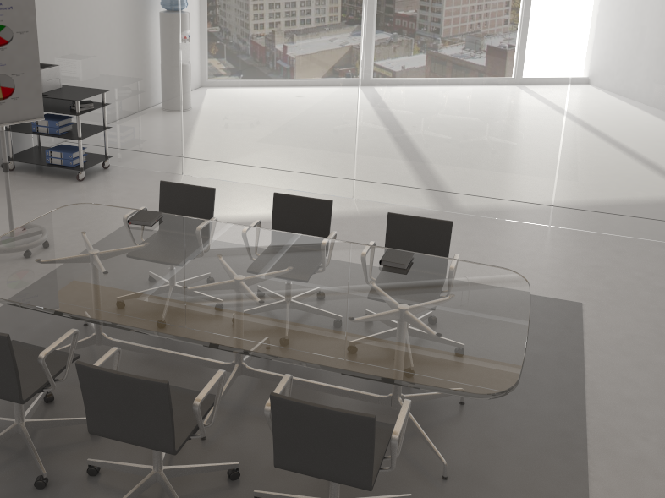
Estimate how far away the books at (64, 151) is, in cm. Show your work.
Opposite edges: (45, 151), (78, 152)
Real size ~ 34.6 cm
Size in pixels = sqrt((78 - 45)**2 + (152 - 151)**2) = 33 px
Focal length ~ 750 px
Depth = focal length * real size / size in pixels = 750 * 34.6 / 33 = 786.4 cm
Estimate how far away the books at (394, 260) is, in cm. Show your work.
Opposite edges: (382, 256), (412, 262)
Real size ~ 17.6 cm
Size in pixels = sqrt((412 - 382)**2 + (262 - 256)**2) = 31 px
Depth = focal length * real size / size in pixels = 750 * 17.6 / 31 = 425.8 cm
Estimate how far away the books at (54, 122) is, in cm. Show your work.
Opposite edges: (31, 123), (71, 118)
Real size ~ 41.6 cm
Size in pixels = sqrt((71 - 31)**2 + (123 - 118)**2) = 40 px
Depth = focal length * real size / size in pixels = 750 * 41.6 / 40 = 780.0 cm
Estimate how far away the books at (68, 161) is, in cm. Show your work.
Opposite edges: (46, 161), (86, 158)
Real size ~ 42.4 cm
Size in pixels = sqrt((86 - 46)**2 + (161 - 158)**2) = 40 px
Depth = focal length * real size / size in pixels = 750 * 42.4 / 40 = 795.0 cm
